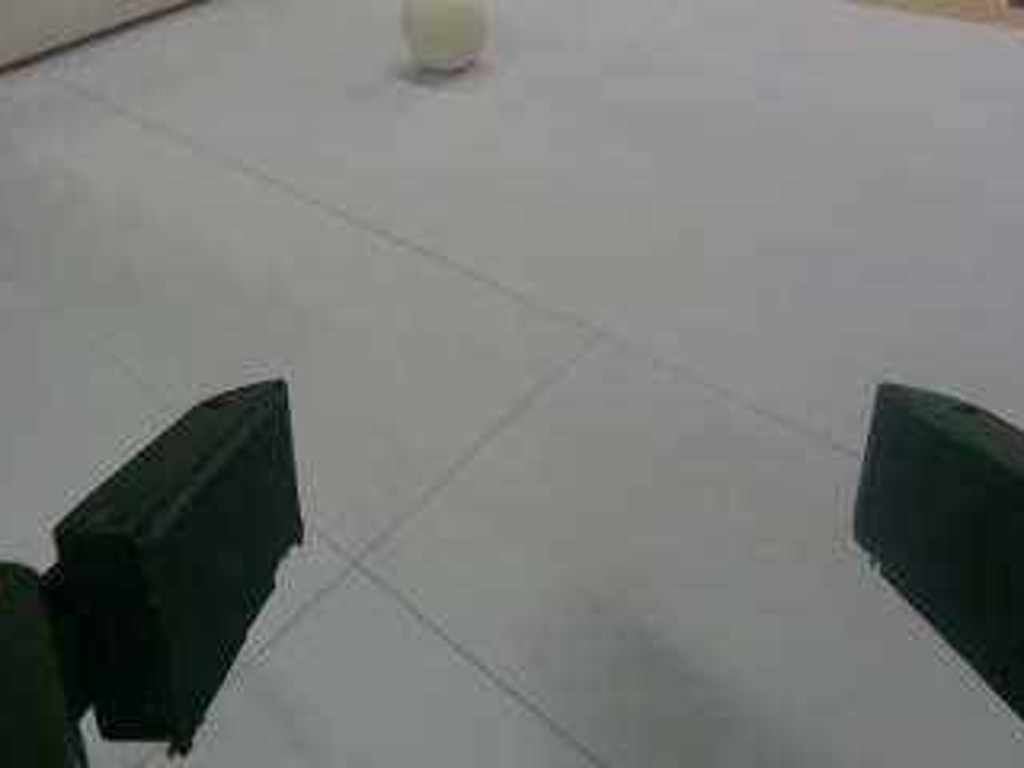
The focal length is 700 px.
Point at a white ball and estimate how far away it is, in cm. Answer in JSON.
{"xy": [440, 43], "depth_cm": 31.6}
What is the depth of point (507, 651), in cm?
13.8
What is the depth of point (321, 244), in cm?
24.0
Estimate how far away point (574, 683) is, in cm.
13.2
